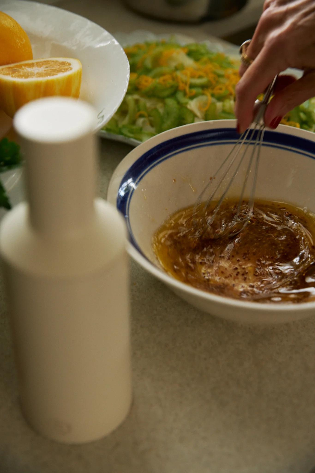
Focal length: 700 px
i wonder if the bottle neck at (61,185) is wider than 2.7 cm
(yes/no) Yes.
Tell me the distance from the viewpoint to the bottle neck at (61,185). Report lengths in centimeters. 41.2
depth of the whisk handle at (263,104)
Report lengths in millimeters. 629
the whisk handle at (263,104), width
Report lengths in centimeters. 1.1
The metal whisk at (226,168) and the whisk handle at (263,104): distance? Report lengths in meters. 0.079
